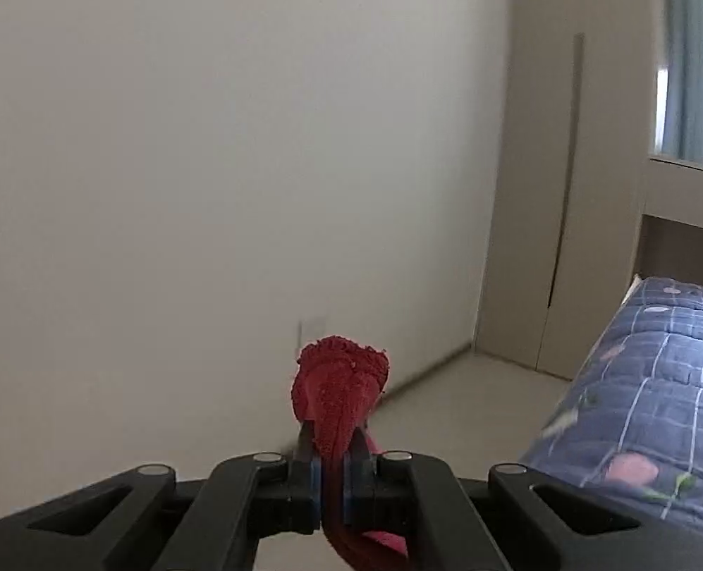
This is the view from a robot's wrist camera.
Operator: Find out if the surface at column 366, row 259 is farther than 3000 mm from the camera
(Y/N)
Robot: N
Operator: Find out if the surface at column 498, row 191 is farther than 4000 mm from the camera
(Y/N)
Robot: N
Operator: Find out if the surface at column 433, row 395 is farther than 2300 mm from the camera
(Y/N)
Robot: N
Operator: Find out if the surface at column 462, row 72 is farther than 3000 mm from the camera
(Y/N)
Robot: N
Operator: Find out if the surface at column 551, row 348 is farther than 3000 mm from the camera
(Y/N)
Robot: N
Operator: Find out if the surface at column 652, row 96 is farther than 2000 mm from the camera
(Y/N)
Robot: N
